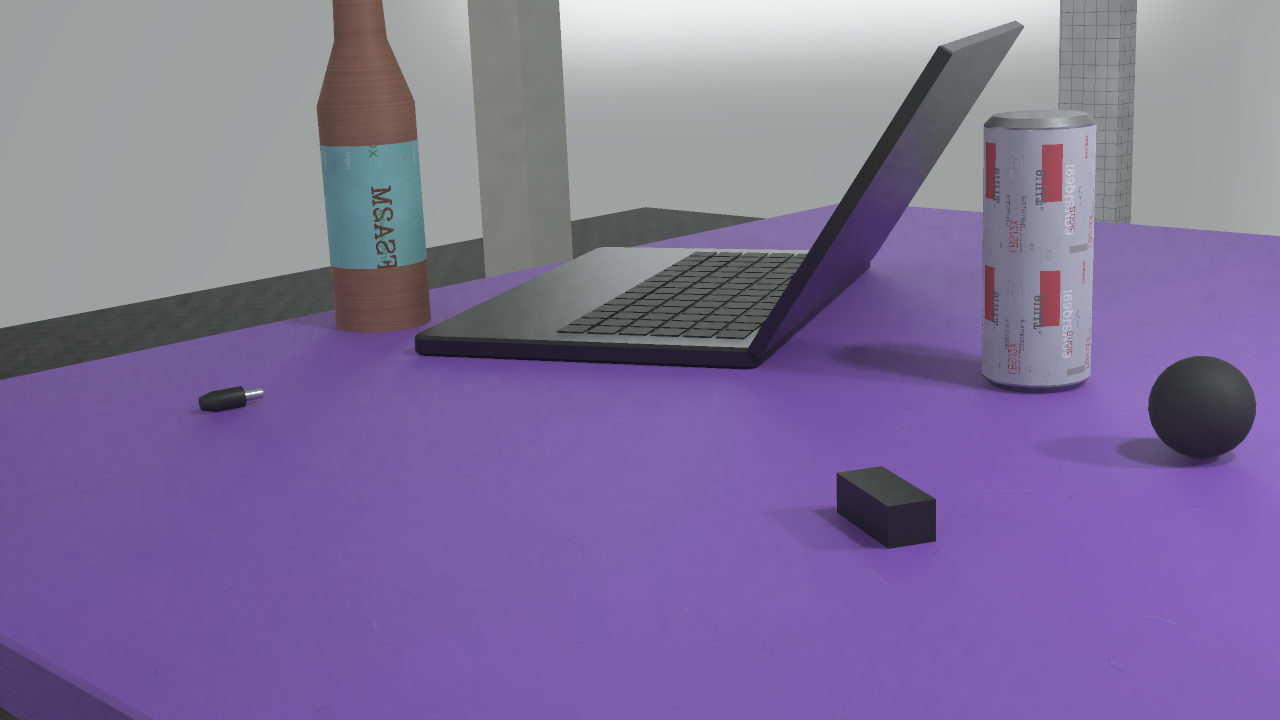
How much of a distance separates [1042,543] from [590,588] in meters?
0.166

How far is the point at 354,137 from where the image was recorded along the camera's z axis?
0.962 metres

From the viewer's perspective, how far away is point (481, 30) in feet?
6.835

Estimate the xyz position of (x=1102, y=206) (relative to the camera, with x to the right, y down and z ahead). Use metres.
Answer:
(0.559, -0.186, 1.933)

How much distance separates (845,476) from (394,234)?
17.58 inches

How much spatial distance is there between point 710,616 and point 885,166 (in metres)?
0.362

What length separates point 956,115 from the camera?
1014 millimetres

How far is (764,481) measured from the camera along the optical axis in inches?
26.31

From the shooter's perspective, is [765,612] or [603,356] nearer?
[765,612]

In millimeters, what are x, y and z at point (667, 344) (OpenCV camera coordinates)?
(15, -8, 871)

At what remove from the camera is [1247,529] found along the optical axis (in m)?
0.588

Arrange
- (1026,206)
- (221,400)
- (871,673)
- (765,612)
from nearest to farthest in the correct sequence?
(871,673), (765,612), (1026,206), (221,400)

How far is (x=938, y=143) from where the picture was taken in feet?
3.357

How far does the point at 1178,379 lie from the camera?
0.660 meters

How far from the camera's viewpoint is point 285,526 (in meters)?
0.638

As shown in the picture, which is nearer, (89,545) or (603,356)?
(89,545)

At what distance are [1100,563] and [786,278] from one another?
1.628ft

